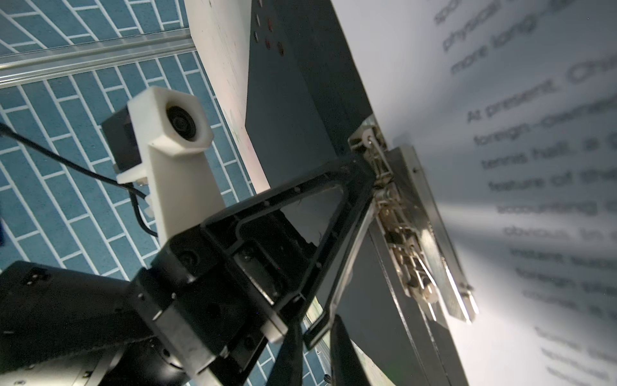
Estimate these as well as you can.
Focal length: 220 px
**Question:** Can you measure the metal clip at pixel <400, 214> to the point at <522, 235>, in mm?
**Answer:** approx 44 millimetres

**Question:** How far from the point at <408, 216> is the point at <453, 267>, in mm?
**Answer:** It comes to 24 millimetres.

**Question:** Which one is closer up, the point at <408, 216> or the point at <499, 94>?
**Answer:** The point at <499, 94>, it seems.

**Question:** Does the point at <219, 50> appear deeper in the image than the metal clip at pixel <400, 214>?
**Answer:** Yes

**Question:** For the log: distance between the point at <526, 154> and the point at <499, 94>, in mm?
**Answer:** Approximately 15 millimetres.

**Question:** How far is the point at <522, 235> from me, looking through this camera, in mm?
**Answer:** About 60 millimetres from the camera.

